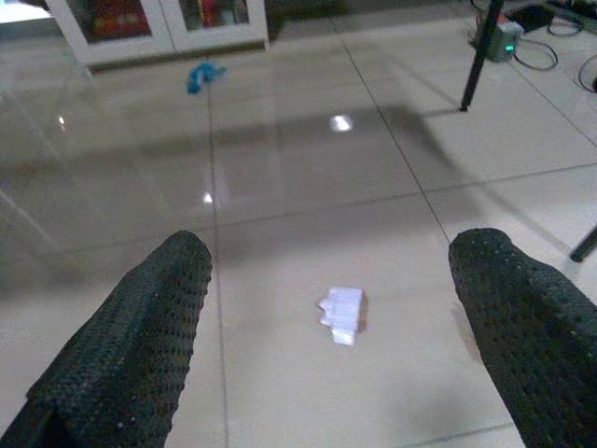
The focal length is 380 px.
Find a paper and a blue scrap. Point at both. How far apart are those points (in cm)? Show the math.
Paper: at (342, 315), depth ≈ 76.1 cm
Blue scrap: at (201, 76), depth ≈ 132.0 cm
Offset in the image plane ≈ 82.7 cm
Depth offset = 132.0 - 76.1 = 55.9 cm
Total distance = √(offset in the image plane² + depth offset²) = √(82.7² + 55.9²) = 99.8 cm
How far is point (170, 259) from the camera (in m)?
0.081
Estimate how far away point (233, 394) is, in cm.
70.0
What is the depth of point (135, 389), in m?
0.061
